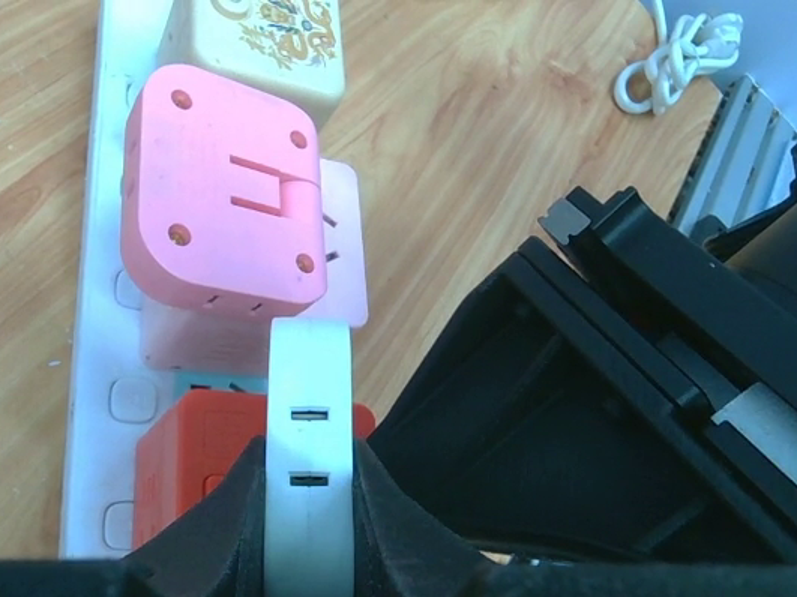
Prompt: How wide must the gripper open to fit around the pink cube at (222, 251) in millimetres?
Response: The pink cube at (222, 251): about 54 mm.

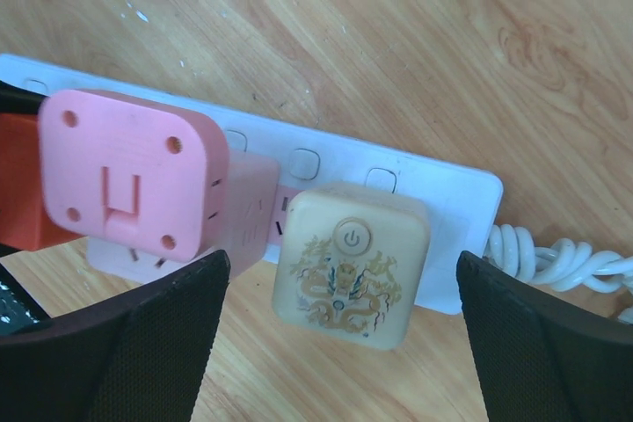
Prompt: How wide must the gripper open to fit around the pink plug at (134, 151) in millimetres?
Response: The pink plug at (134, 151): about 68 mm.

